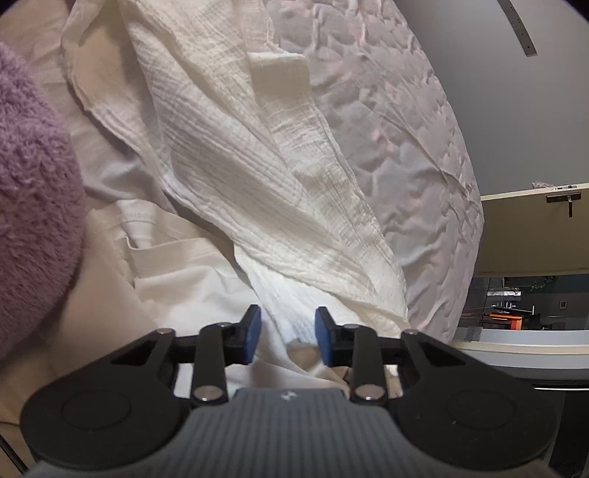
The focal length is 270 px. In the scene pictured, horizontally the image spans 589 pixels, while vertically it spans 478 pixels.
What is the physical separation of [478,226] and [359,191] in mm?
852

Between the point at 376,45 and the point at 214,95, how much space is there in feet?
1.694

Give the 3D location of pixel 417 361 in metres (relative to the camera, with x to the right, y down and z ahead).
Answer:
(0.036, 0.033, 0.067)

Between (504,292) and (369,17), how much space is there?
484.5 cm

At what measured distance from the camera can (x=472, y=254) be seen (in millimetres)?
816

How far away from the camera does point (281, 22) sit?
318 millimetres

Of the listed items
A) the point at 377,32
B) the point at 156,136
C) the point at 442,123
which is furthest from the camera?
the point at 442,123

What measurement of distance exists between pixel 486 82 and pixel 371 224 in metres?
1.617

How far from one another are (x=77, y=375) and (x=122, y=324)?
99 millimetres

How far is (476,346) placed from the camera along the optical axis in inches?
53.95

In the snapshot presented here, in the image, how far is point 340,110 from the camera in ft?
1.239

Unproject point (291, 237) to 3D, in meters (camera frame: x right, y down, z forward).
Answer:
(0.001, -0.008, 0.225)

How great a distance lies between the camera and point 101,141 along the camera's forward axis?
0.181m

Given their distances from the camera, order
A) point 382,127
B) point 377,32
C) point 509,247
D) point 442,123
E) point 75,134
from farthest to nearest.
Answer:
point 509,247 → point 442,123 → point 377,32 → point 382,127 → point 75,134

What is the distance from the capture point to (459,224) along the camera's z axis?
2.335ft

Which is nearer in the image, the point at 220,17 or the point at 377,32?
the point at 220,17

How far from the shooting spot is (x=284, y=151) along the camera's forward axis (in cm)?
30.7

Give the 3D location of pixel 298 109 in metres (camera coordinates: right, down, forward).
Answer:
(0.011, -0.179, 0.326)

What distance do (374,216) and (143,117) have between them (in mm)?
335

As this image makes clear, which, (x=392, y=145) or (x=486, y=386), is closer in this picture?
(x=486, y=386)

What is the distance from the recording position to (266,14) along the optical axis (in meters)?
0.299

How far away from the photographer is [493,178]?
137.1 centimetres

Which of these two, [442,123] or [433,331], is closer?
[433,331]
